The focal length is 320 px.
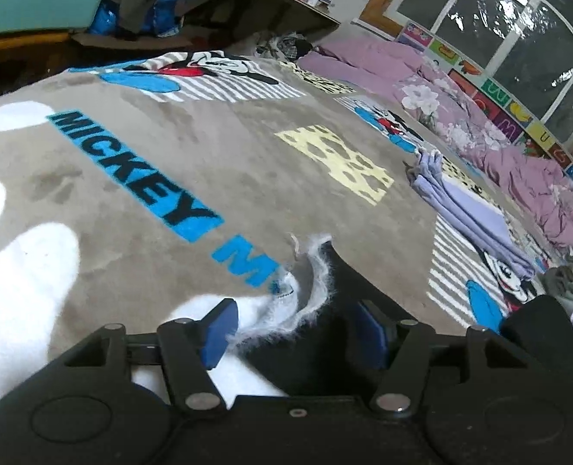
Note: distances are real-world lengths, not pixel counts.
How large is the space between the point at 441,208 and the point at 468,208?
85 millimetres

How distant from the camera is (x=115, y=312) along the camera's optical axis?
0.395 feet

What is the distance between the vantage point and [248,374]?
128mm

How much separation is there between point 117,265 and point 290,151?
232mm

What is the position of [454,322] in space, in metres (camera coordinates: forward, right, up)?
(0.238, 0.141, -0.076)

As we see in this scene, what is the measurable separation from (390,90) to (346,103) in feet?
2.11

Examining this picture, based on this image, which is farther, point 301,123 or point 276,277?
point 301,123

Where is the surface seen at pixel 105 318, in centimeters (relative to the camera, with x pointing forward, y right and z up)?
(11.6, -7.6, -3.6)

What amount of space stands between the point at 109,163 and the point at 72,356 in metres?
0.15

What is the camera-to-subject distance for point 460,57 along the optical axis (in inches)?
50.67

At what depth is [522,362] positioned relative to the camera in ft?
0.20

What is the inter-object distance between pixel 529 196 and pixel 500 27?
0.91 metres

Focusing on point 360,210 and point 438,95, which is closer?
point 360,210

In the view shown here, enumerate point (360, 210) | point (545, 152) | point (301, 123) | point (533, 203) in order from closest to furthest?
point (360, 210) < point (301, 123) < point (533, 203) < point (545, 152)

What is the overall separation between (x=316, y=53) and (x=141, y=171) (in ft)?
4.77

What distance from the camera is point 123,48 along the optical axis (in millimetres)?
682

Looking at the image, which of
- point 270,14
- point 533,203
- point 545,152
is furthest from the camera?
point 270,14

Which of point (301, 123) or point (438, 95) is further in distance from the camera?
point (438, 95)

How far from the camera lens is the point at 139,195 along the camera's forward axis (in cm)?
17.6

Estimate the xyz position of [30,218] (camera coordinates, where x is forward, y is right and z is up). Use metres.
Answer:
(0.126, -0.132, 0.007)

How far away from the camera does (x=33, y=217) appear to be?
12.7 cm

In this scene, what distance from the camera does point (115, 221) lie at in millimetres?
153

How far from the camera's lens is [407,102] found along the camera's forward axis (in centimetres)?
116.9
